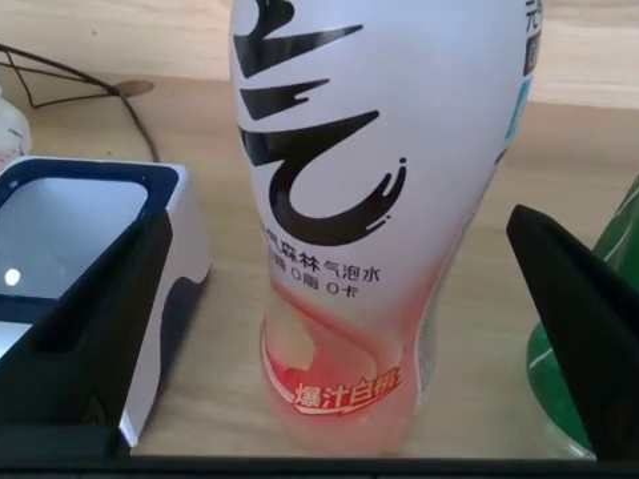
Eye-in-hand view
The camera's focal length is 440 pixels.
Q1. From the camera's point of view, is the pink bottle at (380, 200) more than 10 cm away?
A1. No.

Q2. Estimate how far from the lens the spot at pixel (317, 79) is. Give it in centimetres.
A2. 7.5 cm.

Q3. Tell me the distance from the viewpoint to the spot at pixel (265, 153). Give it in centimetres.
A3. 9.1 cm.

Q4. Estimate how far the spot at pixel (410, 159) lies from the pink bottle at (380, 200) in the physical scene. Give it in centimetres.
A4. 1.1 cm.

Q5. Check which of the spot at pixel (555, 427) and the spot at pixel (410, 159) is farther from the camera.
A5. The spot at pixel (555, 427).

